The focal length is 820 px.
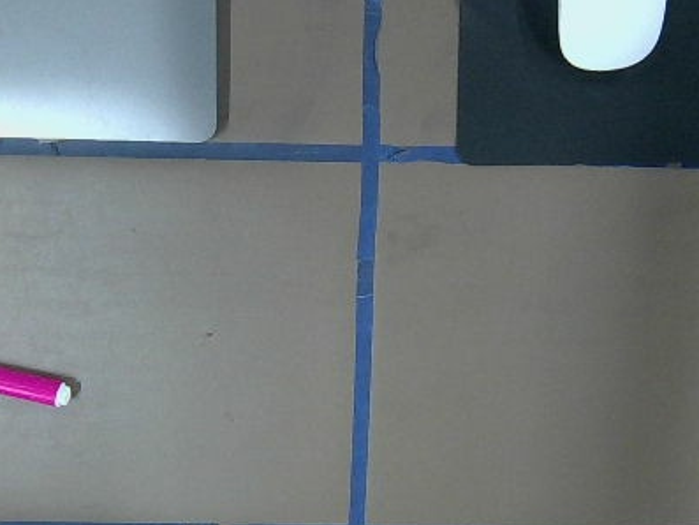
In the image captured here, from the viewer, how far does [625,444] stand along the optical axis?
1.696 ft

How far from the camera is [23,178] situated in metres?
0.477

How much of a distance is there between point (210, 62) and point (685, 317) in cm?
32.1

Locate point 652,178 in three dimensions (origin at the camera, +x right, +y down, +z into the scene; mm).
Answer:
(178, -49, 489)

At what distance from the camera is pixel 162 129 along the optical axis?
1.528ft

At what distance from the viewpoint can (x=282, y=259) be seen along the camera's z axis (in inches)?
19.26

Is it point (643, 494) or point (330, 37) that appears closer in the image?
point (330, 37)

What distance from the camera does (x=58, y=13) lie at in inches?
17.86

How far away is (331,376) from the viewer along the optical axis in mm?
502

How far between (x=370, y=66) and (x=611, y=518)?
0.323 m

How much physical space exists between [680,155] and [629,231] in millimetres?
52

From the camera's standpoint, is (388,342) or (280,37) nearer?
(280,37)

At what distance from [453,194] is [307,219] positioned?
3.44 inches

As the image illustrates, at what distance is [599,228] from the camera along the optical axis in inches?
19.41

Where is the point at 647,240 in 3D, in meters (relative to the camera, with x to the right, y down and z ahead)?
(0.178, -0.013, 0.495)

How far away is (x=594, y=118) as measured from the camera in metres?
0.481

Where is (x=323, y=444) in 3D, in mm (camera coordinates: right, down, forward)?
(-17, 115, 510)

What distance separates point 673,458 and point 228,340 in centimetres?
29.2

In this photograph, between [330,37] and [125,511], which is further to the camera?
[125,511]

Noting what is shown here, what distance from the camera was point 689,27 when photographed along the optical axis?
18.70 inches

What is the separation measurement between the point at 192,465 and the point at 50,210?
0.179 metres
